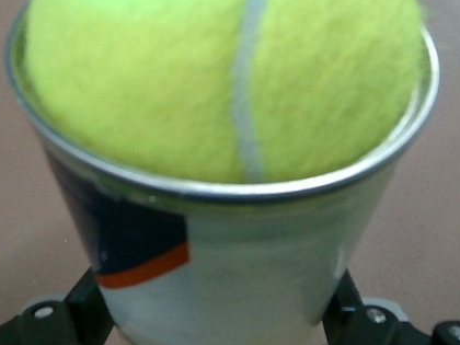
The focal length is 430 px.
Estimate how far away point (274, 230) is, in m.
0.069
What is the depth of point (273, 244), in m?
0.072
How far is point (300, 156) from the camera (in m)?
0.064
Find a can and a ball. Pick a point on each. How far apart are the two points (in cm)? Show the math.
Can: pixel (222, 296), depth ≈ 8.3 cm
Ball: pixel (222, 21), depth ≈ 5.9 cm
Gap in the image plane ≈ 4.8 cm
Depth gap = 8.3 - 5.9 = 2.4 cm
Distance = √(gap in the image plane² + depth gap²) = √(4.8² + 2.4²) = 5.4 cm
